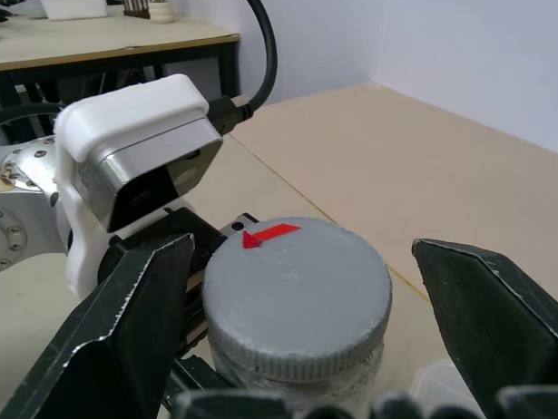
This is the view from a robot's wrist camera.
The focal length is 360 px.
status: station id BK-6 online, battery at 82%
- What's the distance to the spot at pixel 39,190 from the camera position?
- 17.5 centimetres
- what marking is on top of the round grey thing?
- a red arrow
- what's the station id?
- the station id is BK-6.
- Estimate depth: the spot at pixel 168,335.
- 7.5 centimetres
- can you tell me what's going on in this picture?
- a jar with a grey screw-on lid sits between dark gripper fingers on a beige table, with a camera in a white mount on the left.
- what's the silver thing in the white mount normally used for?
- capturing images
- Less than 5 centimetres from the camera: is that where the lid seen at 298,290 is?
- no
